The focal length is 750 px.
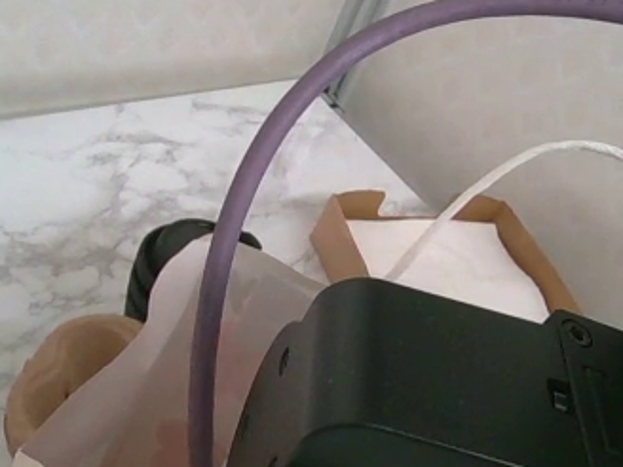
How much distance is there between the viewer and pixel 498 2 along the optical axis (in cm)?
20.6

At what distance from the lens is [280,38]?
33.96 inches

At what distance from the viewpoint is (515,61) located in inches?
31.00

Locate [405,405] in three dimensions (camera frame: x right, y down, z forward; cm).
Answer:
(1.6, 2.9, 12.5)

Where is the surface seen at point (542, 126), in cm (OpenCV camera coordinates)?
(24.0, -11.1, 78.1)

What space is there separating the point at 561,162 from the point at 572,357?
66.4 centimetres

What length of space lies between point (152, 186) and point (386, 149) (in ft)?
1.190

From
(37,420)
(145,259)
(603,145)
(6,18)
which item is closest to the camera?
(37,420)

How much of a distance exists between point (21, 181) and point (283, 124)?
0.471 meters

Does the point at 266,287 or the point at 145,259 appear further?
the point at 145,259

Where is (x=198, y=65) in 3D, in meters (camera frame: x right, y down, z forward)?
(-0.120, -0.178, 0.808)

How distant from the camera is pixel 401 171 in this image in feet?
3.044

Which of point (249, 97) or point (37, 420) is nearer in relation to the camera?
point (37, 420)

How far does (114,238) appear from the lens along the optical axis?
23.91 inches

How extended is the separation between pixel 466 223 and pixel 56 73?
16.48 inches

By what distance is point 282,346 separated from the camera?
15.9 centimetres

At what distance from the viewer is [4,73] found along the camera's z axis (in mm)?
657

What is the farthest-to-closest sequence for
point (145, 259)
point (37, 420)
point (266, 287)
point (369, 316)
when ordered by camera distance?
point (145, 259)
point (37, 420)
point (266, 287)
point (369, 316)

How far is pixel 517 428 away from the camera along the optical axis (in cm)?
13.0

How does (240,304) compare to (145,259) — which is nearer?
(240,304)

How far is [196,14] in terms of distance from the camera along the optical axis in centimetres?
75.1

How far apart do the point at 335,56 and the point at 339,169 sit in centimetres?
59.2

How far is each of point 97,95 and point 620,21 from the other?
2.050ft
